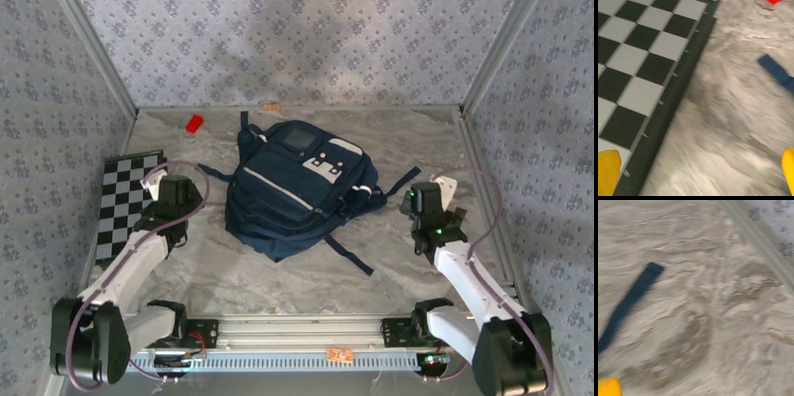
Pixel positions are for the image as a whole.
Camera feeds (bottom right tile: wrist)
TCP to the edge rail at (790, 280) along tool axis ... 9.1 in.
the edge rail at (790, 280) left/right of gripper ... Right.
